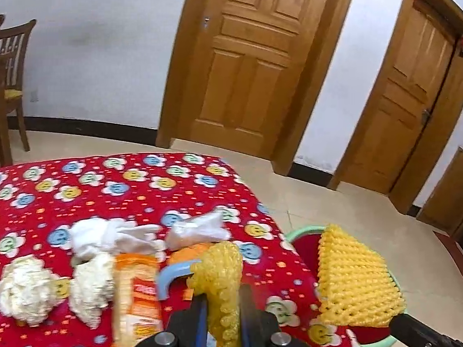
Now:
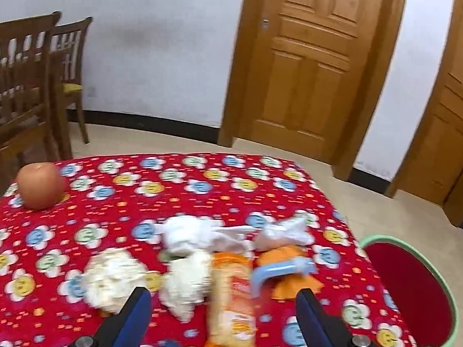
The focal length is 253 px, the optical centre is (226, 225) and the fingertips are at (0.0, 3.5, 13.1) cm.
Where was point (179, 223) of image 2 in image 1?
[86, 226]
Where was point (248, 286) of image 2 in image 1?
[152, 288]
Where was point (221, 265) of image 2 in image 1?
[124, 267]
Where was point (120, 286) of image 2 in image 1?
[26, 293]
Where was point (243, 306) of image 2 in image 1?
[147, 309]
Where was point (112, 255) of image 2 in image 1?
[22, 263]
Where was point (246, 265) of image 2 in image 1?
[154, 266]
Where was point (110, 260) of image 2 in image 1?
[19, 267]
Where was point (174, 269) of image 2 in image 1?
[78, 273]
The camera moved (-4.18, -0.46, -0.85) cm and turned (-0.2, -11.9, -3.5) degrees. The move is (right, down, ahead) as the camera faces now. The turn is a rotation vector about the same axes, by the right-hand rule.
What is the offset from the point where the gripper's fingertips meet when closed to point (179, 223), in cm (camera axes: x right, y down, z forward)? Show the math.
Same point in image 1: (86, 226)
Lens distortion: too large to triangulate
Depth by eye ≈ 25.4 cm
Right of the camera = (x − centre x) × depth / focal length = (179 − 226) × 25.4 / 253 = -4.7 cm
Down from the camera = (y − centre y) × depth / focal length = (223 − 225) × 25.4 / 253 = -0.2 cm
Offset = (right, down, depth) − fingertips = (-4.7, -0.2, 25.4) − (0.0, 3.5, 13.1) = (-4.7, -3.7, 12.3) cm
If I closed now, would that point be between the fingertips? no
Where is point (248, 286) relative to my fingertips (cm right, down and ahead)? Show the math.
Same point in image 1: (152, 288)
Lens distortion: too large to triangulate
Depth by eye ≈ 22.1 cm
Right of the camera = (x − centre x) × depth / focal length = (248 − 226) × 22.1 / 253 = 1.9 cm
Down from the camera = (y − centre y) × depth / focal length = (286 − 225) × 22.1 / 253 = 5.3 cm
Offset = (right, down, depth) − fingertips = (1.9, 5.3, 22.1) − (0.0, 3.5, 13.1) = (1.9, 1.8, 9.0) cm
If I closed now, would that point be between the fingertips? no
